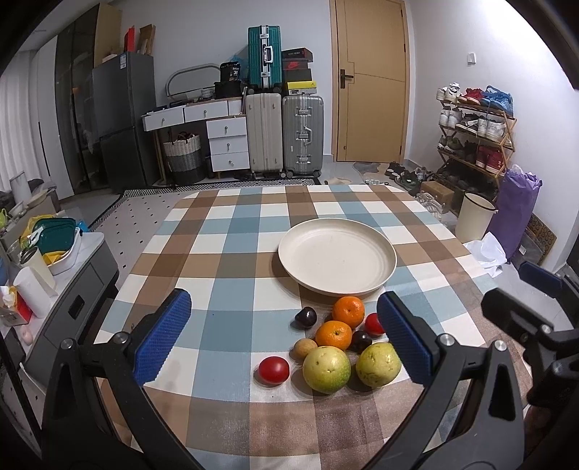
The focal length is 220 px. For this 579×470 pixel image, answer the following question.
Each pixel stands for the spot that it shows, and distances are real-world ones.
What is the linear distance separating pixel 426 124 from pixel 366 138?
0.736 m

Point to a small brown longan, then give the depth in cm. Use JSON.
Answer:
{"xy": [305, 349], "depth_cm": 21.2}

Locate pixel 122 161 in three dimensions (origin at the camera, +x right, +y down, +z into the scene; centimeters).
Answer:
(-159.6, -64.6, 171.2)

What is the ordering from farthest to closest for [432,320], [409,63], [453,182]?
[409,63]
[453,182]
[432,320]

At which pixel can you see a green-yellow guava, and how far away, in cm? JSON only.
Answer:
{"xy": [326, 369], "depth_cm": 16.9}

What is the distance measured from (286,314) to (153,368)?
0.761 ft

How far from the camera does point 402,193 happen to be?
61.8 cm

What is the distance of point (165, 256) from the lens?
0.382 m

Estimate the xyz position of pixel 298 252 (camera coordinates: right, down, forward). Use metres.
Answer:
(0.027, 0.045, 0.384)

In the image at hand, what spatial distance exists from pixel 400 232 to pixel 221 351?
41.0cm

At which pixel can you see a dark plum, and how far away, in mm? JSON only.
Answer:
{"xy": [306, 316], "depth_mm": 252}

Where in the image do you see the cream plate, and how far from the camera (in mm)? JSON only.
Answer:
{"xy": [389, 259], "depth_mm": 342}

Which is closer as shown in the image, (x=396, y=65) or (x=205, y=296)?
(x=205, y=296)

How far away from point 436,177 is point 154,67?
299.0 centimetres

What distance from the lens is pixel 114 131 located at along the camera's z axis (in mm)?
1541

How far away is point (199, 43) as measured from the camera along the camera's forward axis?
5.161 ft

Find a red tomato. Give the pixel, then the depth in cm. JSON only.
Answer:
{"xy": [274, 370], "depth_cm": 18.7}

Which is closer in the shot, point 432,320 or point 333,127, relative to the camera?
point 432,320

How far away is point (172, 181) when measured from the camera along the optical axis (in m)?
1.959

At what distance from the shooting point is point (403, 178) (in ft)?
5.726

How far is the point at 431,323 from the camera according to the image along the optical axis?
0.240 m

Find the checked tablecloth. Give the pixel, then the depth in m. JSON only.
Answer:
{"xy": [217, 231], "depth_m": 0.452}

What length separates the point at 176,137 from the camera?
81.14 inches
